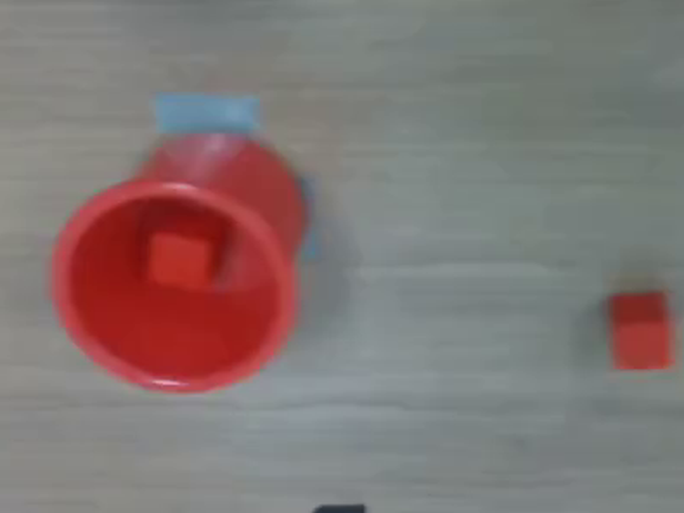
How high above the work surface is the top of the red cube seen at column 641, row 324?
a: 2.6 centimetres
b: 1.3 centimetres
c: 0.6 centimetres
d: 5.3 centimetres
a

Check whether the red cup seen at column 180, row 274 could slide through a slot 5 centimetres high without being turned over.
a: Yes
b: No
b

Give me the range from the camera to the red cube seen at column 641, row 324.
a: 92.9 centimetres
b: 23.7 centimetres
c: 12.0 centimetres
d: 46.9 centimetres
d

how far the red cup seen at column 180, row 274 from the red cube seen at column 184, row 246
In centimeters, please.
1.4 centimetres

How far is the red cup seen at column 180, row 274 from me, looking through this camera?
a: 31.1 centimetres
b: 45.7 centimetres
b

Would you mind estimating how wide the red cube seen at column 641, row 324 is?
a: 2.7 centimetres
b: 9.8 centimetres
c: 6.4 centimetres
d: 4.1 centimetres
a

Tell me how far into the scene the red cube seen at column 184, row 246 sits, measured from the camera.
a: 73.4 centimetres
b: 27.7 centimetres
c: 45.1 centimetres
c

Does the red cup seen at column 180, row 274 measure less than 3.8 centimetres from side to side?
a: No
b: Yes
a

